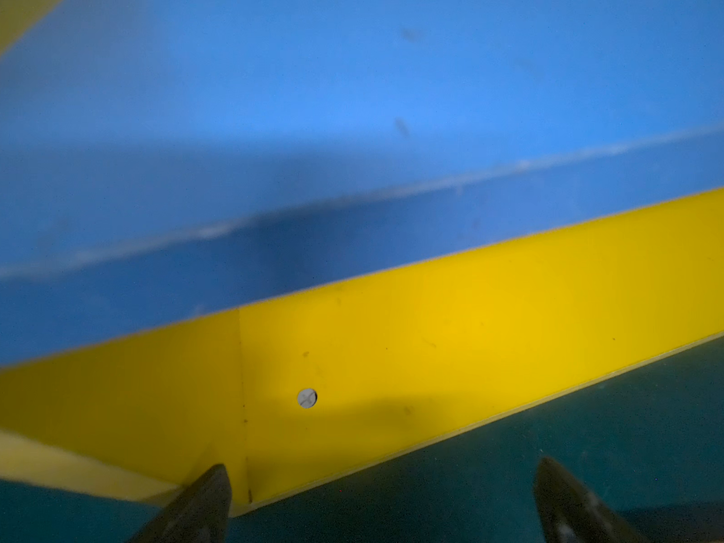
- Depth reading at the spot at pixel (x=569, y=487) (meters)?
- Roughly 0.072m.
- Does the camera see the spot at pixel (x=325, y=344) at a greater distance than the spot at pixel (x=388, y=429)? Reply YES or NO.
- YES.
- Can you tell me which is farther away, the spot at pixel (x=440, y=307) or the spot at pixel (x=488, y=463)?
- The spot at pixel (x=440, y=307).
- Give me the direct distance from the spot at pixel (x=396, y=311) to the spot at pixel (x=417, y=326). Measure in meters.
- Roughly 0.016m.
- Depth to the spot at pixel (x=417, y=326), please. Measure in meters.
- Roughly 0.177m.
